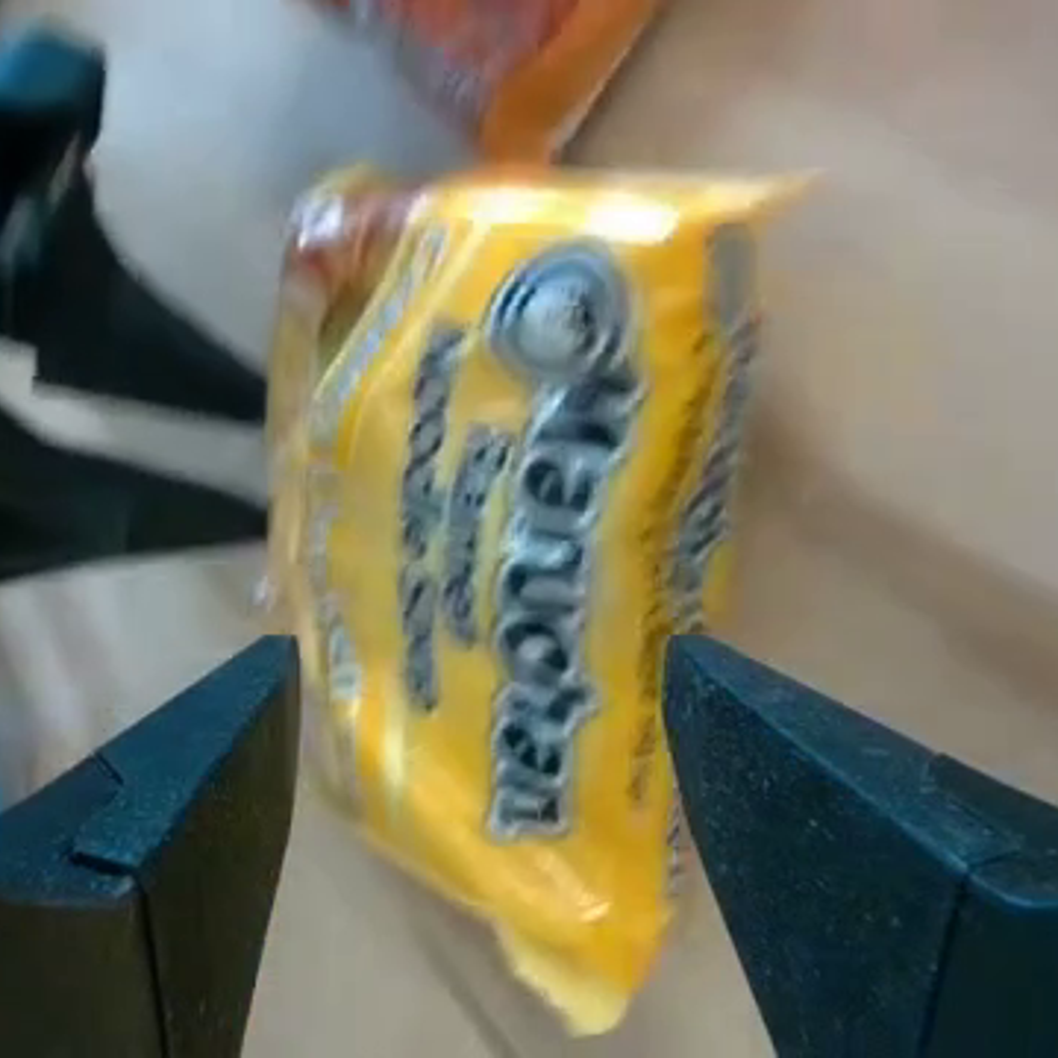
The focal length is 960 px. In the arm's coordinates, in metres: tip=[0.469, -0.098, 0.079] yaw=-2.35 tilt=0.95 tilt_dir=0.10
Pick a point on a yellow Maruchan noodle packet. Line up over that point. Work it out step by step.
Yellow Maruchan noodle packet: pixel (512, 559)
Spot straight below the gripper: (800, 696)
Error right in the picture ≈ -0.021 m
Error up in the picture ≈ 0.020 m
Picture right, in the arm's axes = (cos(yaw), sin(yaw)) = (cos(-2.35), sin(-2.35)) = (-0.703, -0.711)
Picture up, in the arm's axes = (-sin(yaw), cos(yaw)) = (0.711, -0.703)
Move = error right × picture right + error up × picture up = -0.021 × (-0.703, -0.711) + 0.020 × (0.711, -0.703) = (0.029, 0.001) m
New position = tip + move = (0.469, -0.098) + (0.029, 0.001) = (0.498, -0.097) m
Length of the move = √(0.029² + 0.001²) = 0.029 m
Lined up before the move (within 0.02 m)? 0.029 ≥ 0.02, so no
